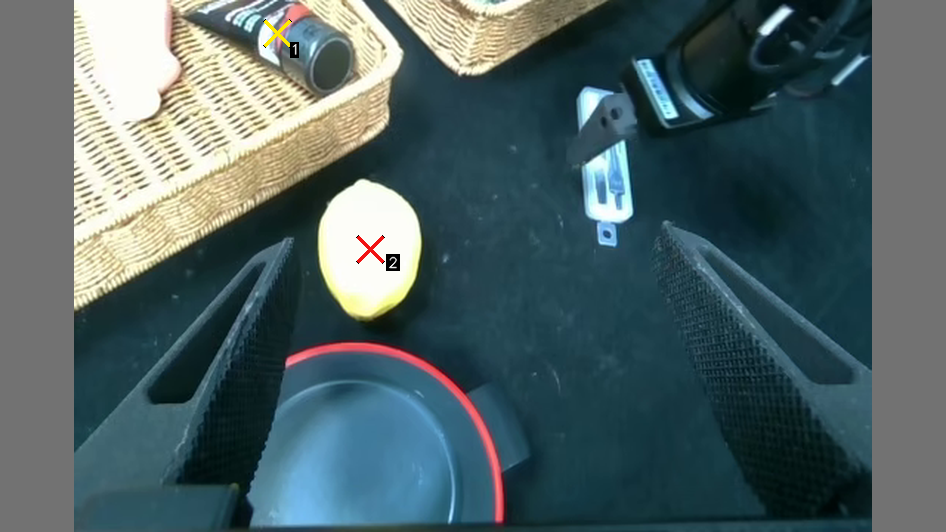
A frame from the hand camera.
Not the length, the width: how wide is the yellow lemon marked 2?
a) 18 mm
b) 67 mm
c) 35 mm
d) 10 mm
b
